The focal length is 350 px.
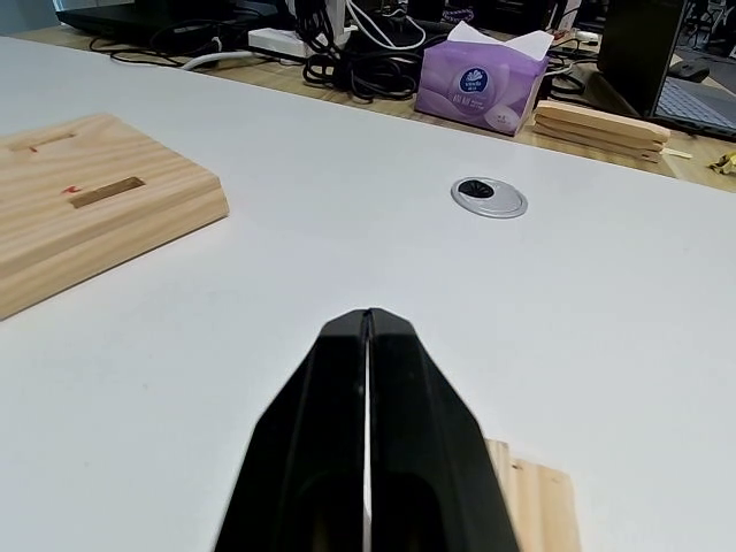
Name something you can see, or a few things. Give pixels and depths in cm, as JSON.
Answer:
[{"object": "counter", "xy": [288, 263], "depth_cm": 19.8}, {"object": "loose leg", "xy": [536, 505], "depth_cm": 11.3}]

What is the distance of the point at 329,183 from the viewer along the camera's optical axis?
26.0 centimetres

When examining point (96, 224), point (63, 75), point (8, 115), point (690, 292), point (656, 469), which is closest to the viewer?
point (656, 469)

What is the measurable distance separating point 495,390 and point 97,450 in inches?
5.94

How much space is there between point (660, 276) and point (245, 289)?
0.248 metres

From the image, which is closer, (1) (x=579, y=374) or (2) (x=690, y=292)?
(1) (x=579, y=374)

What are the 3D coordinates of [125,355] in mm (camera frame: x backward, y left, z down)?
(-147, 102, 25)

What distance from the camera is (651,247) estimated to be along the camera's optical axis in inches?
9.39

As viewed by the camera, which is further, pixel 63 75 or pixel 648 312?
pixel 63 75

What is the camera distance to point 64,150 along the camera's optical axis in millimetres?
215

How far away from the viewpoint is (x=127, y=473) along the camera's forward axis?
115mm

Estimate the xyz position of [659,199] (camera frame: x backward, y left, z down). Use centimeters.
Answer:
(-29.1, -24.4, -8.1)

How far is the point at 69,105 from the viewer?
0.312m

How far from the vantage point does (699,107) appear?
50.8 cm

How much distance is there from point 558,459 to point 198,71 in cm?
54.5

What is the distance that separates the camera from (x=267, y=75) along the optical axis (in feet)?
1.482

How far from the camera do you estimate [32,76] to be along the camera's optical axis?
0.360 meters

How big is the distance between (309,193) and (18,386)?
7.24 inches
